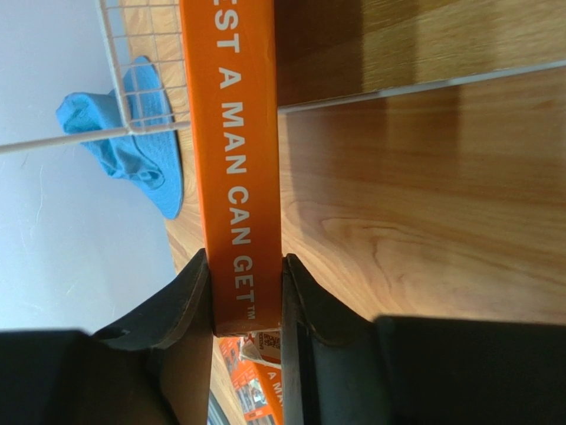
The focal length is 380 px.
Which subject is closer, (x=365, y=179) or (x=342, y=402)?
(x=342, y=402)

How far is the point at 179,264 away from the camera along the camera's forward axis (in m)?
0.611

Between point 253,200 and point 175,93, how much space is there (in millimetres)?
322

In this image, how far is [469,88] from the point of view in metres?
0.118

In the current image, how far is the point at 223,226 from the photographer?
0.112 metres

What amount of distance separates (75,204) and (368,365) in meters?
0.672

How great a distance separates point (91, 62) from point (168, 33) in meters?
0.317

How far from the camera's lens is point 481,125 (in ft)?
0.387

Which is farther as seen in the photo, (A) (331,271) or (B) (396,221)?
(A) (331,271)

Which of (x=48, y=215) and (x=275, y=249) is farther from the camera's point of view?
(x=48, y=215)

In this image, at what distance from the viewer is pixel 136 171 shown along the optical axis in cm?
47.4

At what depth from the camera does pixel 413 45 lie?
130mm

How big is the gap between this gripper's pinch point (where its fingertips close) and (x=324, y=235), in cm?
7.1

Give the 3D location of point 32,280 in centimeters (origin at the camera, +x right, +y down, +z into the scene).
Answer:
(-42.2, 11.5, 59.9)

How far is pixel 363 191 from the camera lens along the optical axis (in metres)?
0.172

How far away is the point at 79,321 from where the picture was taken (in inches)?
25.55

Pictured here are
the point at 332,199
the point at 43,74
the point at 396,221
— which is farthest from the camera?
the point at 43,74

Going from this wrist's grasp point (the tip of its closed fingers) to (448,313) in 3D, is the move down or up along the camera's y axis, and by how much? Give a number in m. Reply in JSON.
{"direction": "down", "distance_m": 0.021}

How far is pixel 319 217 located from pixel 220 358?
0.373m

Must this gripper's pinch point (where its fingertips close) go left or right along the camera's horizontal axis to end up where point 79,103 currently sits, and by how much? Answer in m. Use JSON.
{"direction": "left", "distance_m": 0.234}

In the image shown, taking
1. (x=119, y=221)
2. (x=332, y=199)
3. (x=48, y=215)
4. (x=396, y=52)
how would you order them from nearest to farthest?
(x=396, y=52), (x=332, y=199), (x=48, y=215), (x=119, y=221)

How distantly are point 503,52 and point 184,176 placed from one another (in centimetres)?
37.7

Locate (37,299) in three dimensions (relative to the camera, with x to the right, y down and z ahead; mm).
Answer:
(-419, 149, 608)

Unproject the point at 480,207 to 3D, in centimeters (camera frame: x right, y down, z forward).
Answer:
(6.2, -0.2, 12.5)

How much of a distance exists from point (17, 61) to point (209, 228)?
61.2 centimetres

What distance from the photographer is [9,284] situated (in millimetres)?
583

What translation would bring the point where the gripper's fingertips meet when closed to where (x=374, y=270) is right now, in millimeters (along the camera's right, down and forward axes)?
(56, 10, 30)
